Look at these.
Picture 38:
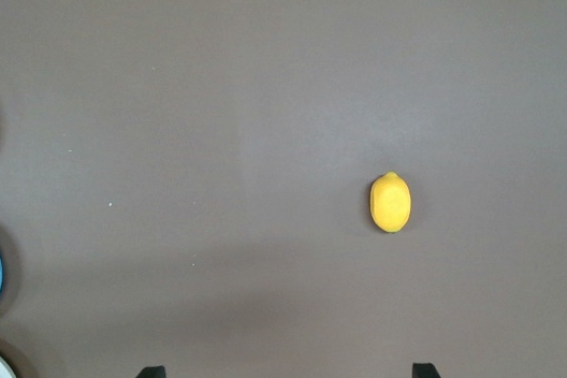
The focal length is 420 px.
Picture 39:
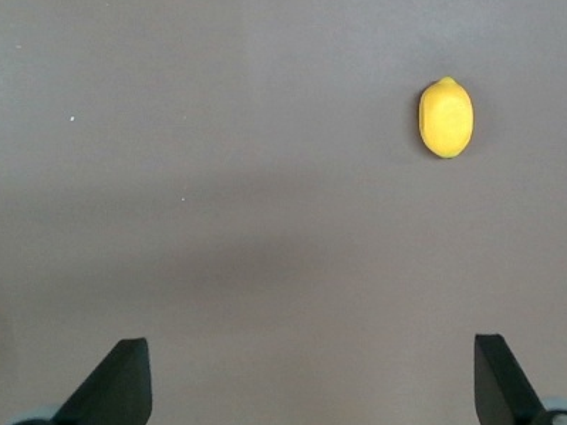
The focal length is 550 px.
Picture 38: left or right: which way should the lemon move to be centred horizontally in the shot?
left
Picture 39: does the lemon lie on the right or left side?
right
